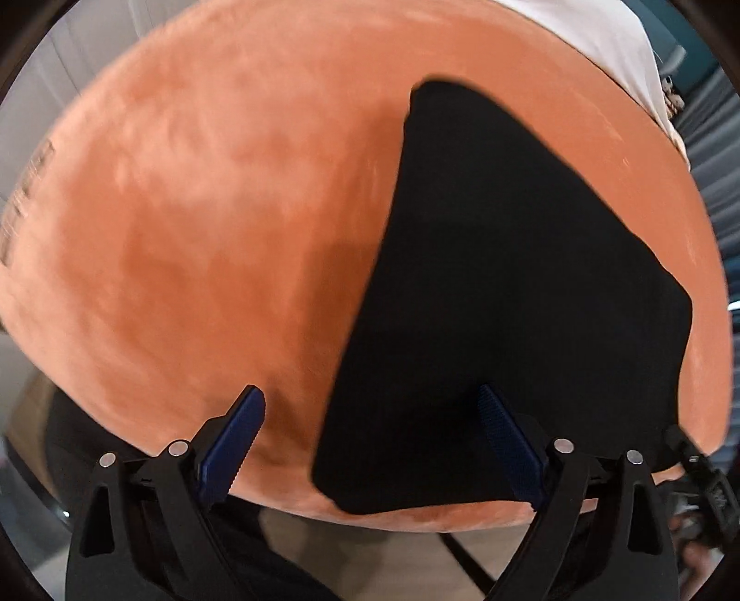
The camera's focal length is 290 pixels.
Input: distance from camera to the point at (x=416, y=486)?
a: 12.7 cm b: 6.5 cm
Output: a
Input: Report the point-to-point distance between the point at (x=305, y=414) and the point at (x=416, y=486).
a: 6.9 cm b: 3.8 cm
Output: a
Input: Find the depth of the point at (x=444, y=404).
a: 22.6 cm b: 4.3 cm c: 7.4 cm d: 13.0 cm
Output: d
